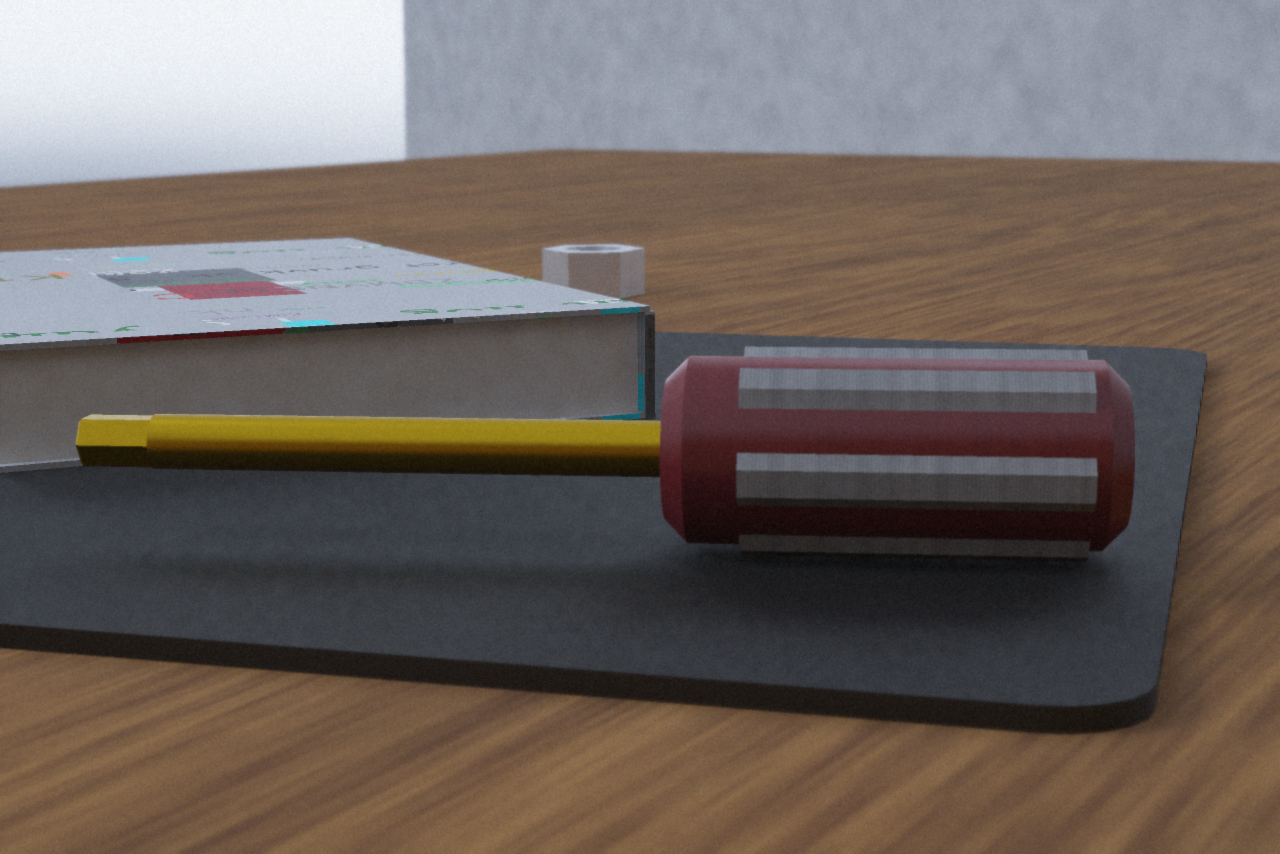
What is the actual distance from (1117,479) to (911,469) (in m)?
0.025

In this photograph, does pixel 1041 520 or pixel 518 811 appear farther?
pixel 1041 520

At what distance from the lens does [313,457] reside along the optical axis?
0.904ft

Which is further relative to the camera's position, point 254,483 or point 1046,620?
point 254,483

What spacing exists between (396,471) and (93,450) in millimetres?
41

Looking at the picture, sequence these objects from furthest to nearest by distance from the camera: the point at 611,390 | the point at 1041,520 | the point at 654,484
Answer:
the point at 611,390
the point at 654,484
the point at 1041,520

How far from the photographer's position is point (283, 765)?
0.200 m

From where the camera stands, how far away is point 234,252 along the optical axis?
19.15 inches

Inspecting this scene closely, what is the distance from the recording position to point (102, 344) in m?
0.333

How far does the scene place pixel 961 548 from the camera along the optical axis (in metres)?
0.265

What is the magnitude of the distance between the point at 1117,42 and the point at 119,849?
11.467 ft

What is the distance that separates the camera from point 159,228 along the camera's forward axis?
869 millimetres

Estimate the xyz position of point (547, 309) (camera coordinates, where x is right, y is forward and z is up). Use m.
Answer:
(-0.016, 0.370, 0.021)

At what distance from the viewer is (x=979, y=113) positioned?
3784mm

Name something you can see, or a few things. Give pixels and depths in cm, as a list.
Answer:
- screwdriver (765,451): 26.0 cm

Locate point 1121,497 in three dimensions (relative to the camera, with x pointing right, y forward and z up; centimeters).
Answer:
(5.9, 25.8, -0.9)

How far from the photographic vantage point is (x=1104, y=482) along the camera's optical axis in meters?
0.256

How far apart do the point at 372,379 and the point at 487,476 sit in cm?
4.1
